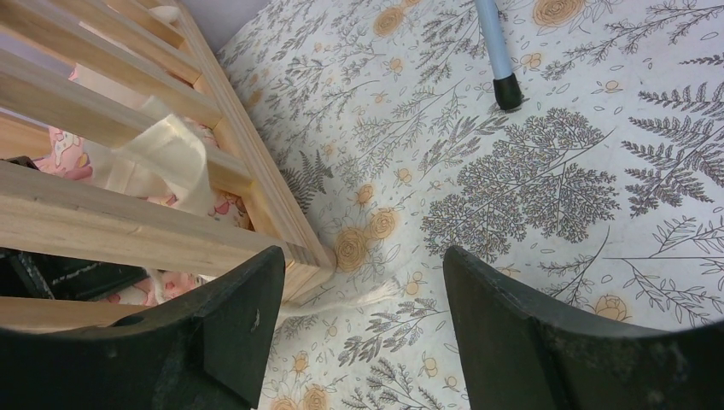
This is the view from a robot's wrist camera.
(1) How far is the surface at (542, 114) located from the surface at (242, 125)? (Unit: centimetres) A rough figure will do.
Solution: 26 cm
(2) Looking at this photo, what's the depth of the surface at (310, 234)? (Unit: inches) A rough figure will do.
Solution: 11 in
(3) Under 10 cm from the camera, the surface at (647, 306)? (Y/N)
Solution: N
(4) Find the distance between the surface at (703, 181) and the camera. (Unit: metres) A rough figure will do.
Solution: 0.22 m
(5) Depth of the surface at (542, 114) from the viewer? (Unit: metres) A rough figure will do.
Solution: 0.29 m
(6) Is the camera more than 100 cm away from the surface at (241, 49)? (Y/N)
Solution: N
